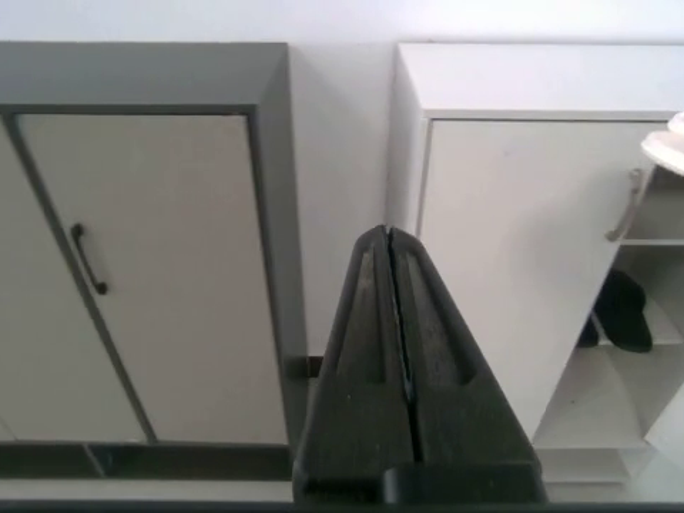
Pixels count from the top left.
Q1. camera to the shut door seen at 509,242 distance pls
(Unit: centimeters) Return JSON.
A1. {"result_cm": 57.0}

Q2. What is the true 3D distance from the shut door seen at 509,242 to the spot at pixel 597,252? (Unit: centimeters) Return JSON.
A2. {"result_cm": 11.1}

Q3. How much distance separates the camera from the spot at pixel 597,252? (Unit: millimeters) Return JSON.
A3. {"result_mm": 577}

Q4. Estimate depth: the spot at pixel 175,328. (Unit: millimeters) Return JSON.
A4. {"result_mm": 673}

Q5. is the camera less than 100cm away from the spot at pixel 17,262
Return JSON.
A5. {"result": true}

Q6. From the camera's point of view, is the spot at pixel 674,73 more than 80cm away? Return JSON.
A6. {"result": false}

